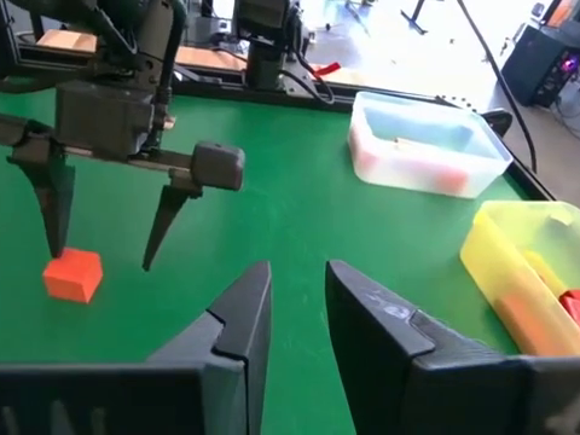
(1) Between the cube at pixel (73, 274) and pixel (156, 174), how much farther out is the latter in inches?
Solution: 5.8
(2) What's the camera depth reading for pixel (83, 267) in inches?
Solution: 11.4
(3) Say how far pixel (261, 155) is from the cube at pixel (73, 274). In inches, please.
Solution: 10.9
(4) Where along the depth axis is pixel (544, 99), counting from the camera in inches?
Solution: 128.8
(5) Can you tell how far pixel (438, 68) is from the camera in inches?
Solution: 131.9
